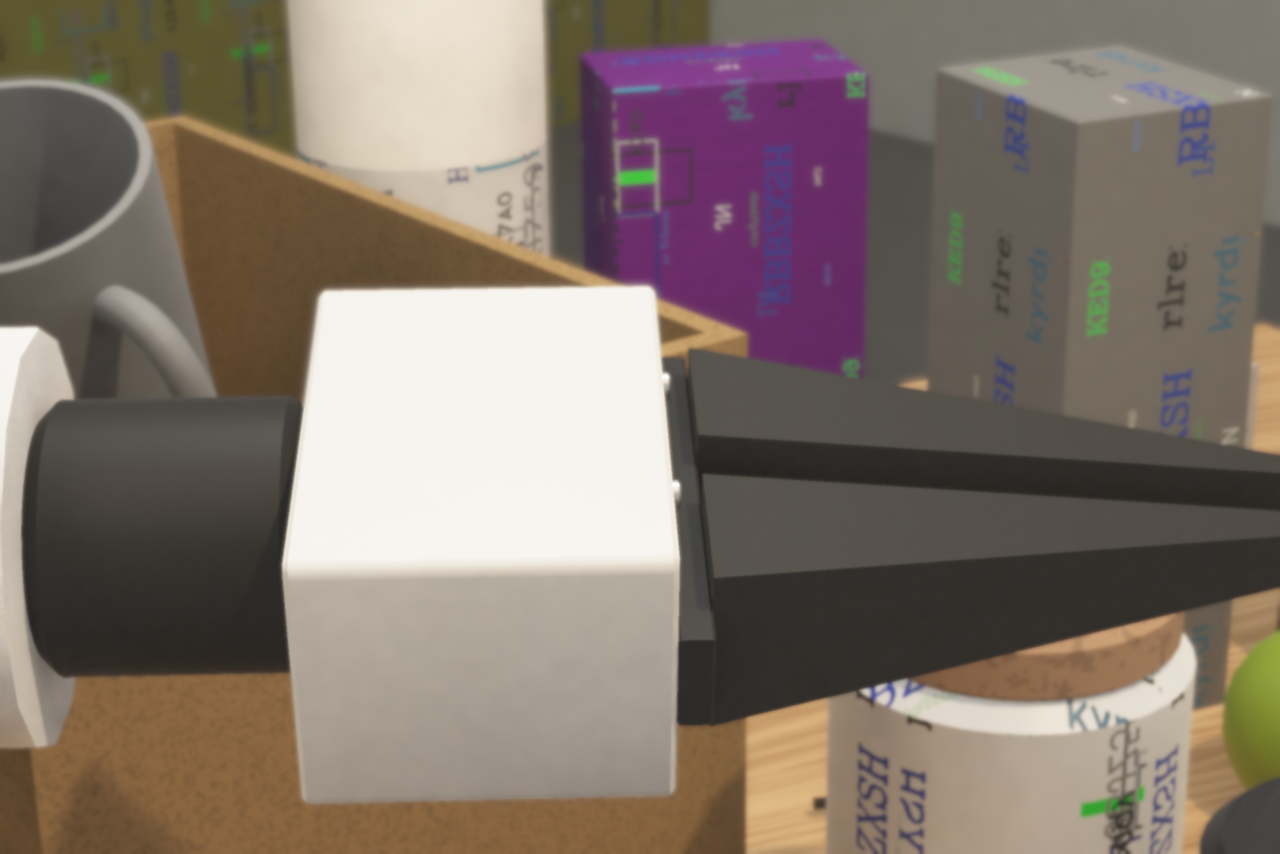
The spot at pixel (749, 488) — depth in mm? Roughly is fine.
413 mm
The spot at pixel (697, 562) — depth in mm? Roughly is fine.
405 mm
The spot at pixel (659, 466) — depth in mm? Roughly is fine.
400 mm
The spot at pixel (570, 821) — depth in mm? Roughly is fine.
632 mm
